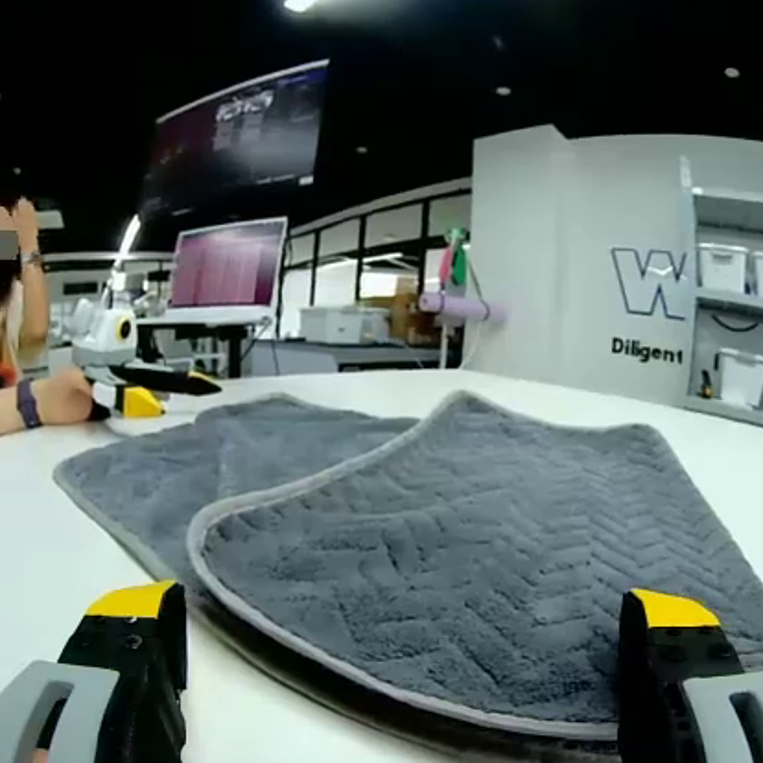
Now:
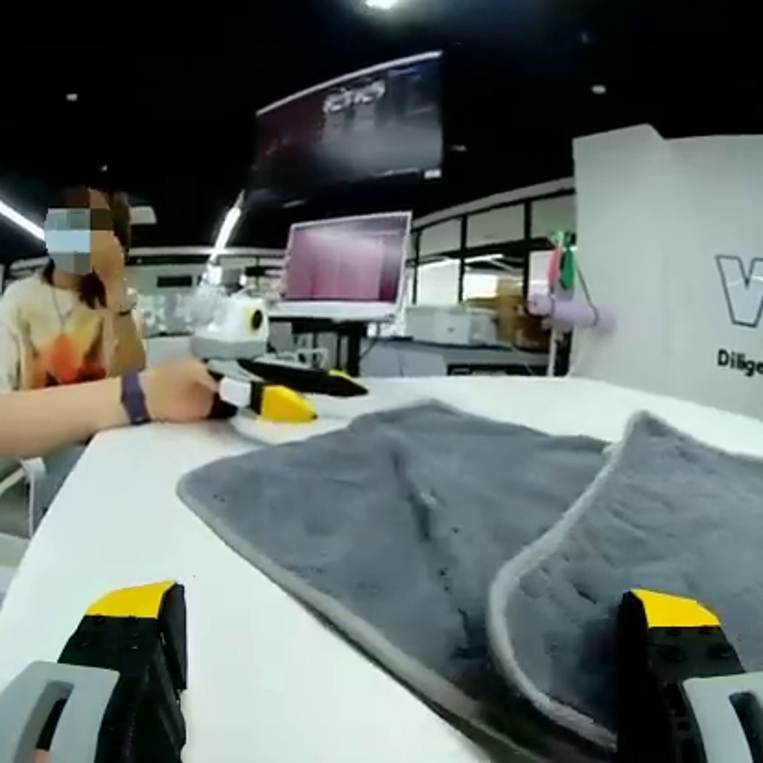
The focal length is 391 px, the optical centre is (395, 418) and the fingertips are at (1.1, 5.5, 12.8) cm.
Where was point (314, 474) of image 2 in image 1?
[152, 457]
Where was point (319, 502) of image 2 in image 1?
[149, 476]
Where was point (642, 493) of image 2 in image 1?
[437, 463]
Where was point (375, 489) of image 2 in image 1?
[199, 465]
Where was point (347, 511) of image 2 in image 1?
[165, 481]
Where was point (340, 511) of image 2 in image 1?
[160, 482]
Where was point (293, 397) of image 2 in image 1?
[148, 396]
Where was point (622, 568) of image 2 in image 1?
[363, 516]
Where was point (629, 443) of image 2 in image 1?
[439, 419]
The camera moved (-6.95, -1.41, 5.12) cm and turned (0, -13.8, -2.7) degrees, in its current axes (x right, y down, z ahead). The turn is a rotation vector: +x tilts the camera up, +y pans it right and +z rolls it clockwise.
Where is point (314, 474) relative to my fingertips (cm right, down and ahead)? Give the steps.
In image 1: (152, 457)
Lens distortion: too large to triangulate
Estimated depth ≈ 25.1 cm
Right of the camera = (x - centre x) · depth / focal length = (314 - 395) · 25.1 / 391 = -5.2 cm
Down from the camera = (y - centre y) · depth / focal length = (474 - 418) · 25.1 / 391 = 3.6 cm
Offset = (right, down, depth) - fingertips = (-5.2, 3.6, 25.1) - (1.1, 5.5, 12.8) = (-6.3, -1.9, 12.3) cm
Between the fingers? no
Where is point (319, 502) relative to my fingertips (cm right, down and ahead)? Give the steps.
In image 1: (149, 476)
Lens distortion: too large to triangulate
Estimated depth ≈ 21.7 cm
Right of the camera ≈ -4.3 cm
Down from the camera ≈ 4.8 cm
Offset = (right, down, depth) - fingertips = (-4.3, 4.8, 21.7) - (1.1, 5.5, 12.8) = (-5.4, -0.7, 8.9) cm
Between the fingers? no
